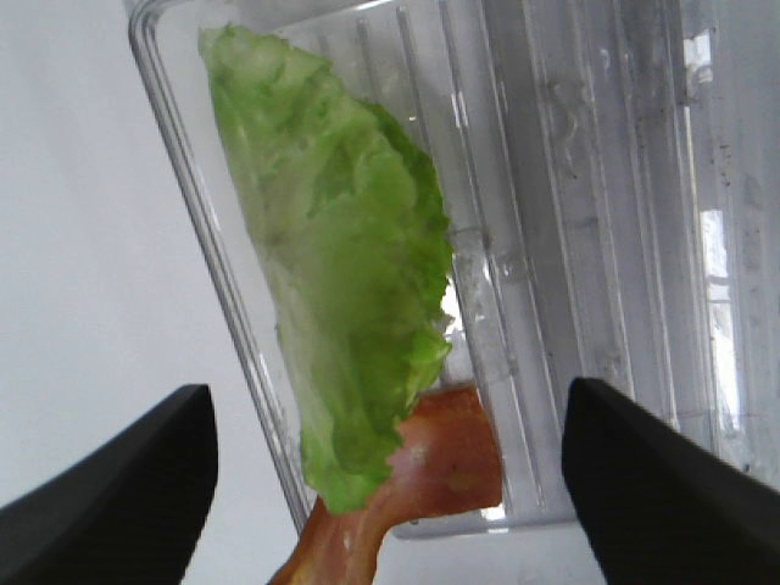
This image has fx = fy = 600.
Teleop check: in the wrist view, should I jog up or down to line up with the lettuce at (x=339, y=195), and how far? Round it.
Roughly 4cm up.
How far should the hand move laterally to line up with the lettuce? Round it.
It's 1cm to the left.
